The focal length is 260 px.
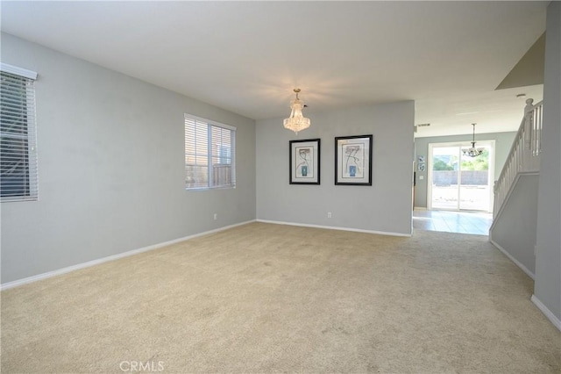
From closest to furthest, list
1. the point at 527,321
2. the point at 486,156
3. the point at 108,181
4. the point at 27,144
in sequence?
1. the point at 527,321
2. the point at 27,144
3. the point at 108,181
4. the point at 486,156

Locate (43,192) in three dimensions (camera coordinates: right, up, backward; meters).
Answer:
(-2.72, -0.07, -2.97)

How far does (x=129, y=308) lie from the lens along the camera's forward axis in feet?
7.51

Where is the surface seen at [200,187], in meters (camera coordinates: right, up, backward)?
(-1.60, -0.01, -5.17)

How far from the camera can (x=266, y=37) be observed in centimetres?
276

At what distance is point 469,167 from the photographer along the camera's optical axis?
8.98 m

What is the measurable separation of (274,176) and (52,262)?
447 centimetres

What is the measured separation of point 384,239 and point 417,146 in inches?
245

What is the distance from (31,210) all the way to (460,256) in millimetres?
5558

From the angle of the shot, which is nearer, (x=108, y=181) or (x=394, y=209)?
(x=108, y=181)

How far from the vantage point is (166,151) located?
14.5 ft

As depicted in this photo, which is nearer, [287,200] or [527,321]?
[527,321]

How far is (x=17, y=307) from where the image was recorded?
2.30 m

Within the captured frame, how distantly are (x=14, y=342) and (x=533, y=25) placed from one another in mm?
5138

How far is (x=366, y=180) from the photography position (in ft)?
18.0

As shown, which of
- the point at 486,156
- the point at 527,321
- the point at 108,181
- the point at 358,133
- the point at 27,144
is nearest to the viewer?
the point at 527,321

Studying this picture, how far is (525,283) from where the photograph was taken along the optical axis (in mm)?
2857

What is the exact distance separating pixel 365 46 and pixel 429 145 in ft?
25.9

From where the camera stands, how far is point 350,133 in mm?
5660

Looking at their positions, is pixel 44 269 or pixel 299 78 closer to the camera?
pixel 44 269

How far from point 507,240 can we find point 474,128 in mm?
5419

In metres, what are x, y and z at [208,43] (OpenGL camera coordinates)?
(-0.81, 1.60, -2.88)

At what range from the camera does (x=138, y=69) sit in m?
3.59
